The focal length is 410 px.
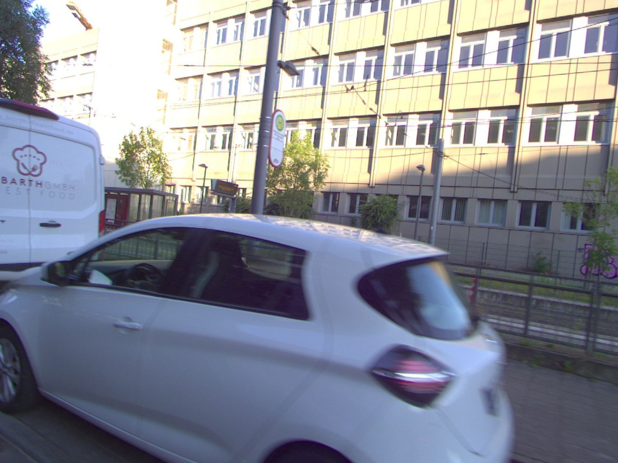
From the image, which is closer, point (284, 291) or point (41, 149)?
point (284, 291)

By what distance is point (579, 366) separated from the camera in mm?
5146

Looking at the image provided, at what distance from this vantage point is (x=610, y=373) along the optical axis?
4.98 meters

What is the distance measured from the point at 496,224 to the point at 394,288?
986 inches

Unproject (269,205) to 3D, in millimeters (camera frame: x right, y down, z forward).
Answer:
(-2793, -1800, 29371)

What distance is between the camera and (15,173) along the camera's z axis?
4.48 meters

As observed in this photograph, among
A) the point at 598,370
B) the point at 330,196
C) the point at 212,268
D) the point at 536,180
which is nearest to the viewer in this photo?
the point at 212,268

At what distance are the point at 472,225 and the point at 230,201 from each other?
1490cm

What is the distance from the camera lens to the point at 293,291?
8.95ft

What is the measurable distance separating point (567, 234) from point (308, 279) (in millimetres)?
24652

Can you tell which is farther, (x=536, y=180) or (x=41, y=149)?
(x=536, y=180)

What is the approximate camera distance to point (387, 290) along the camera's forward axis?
6.23ft

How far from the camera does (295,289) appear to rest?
8.88 feet

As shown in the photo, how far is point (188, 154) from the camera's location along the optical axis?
38753 mm

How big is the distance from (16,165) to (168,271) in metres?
3.30

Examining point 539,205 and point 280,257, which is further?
point 539,205

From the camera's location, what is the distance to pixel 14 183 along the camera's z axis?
4.48 metres

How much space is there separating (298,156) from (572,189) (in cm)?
1495

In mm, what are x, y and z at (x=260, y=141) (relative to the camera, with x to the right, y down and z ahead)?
(-993, -1749, 8429)

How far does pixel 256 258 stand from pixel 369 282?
0.65m

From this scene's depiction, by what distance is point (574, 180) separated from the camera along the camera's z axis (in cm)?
2230

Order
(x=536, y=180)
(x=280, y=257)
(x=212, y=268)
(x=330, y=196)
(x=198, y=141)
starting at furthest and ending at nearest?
(x=198, y=141), (x=330, y=196), (x=536, y=180), (x=212, y=268), (x=280, y=257)

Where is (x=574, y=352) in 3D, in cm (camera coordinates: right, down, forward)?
(350, 154, 543)
